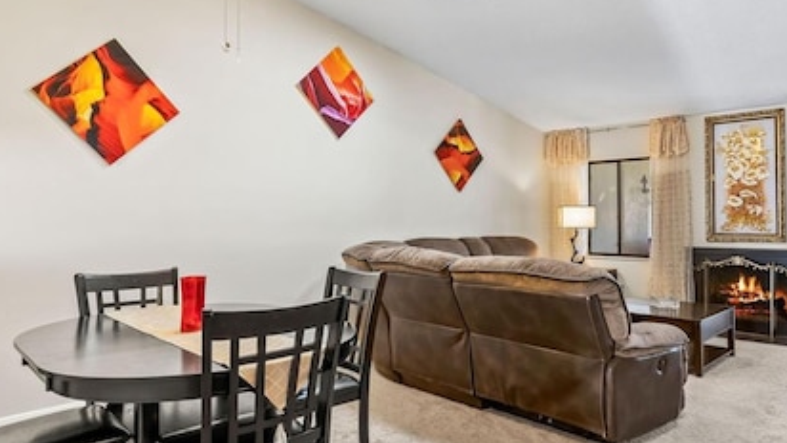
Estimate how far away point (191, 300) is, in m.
2.322
